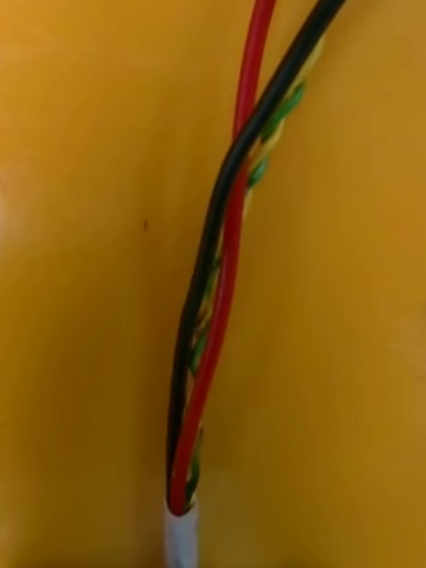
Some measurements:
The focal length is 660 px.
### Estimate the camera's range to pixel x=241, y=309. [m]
0.080

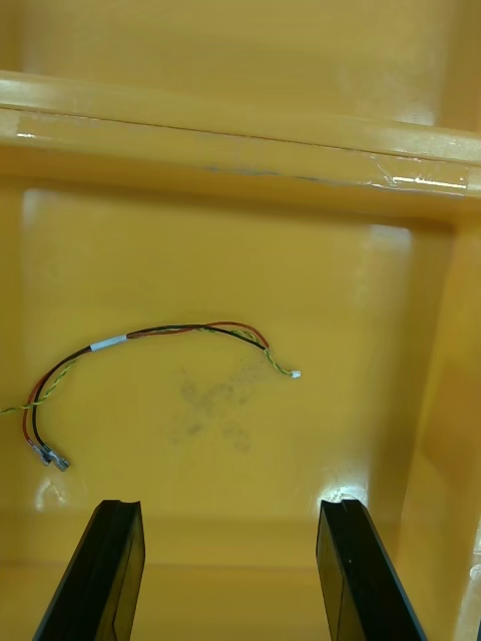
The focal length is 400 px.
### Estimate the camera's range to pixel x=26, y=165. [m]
0.211

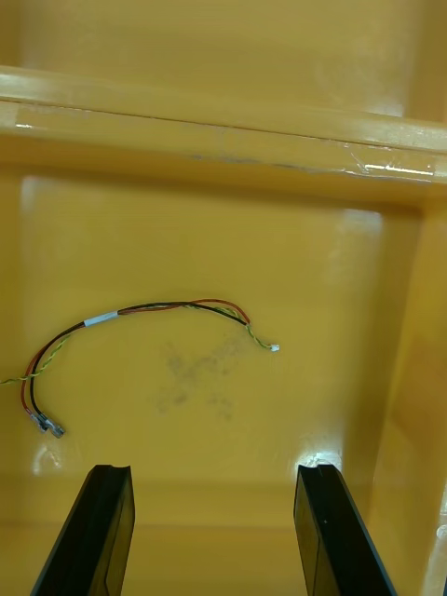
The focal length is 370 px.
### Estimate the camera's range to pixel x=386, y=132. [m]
0.187

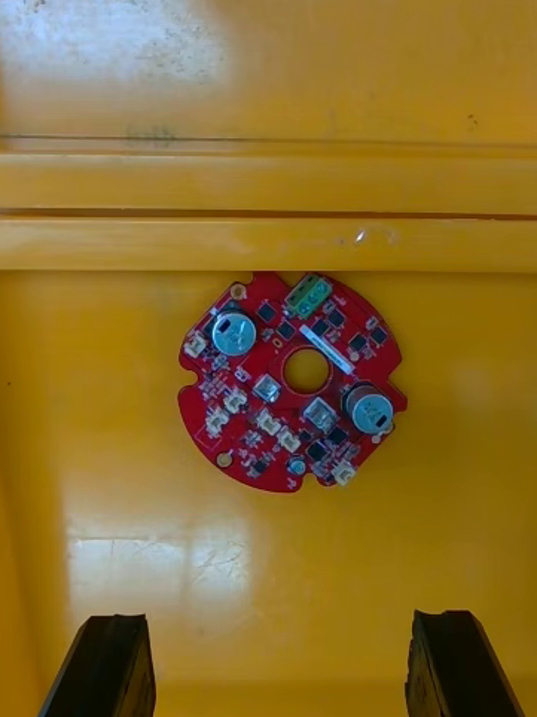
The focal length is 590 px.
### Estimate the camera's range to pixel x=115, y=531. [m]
0.271

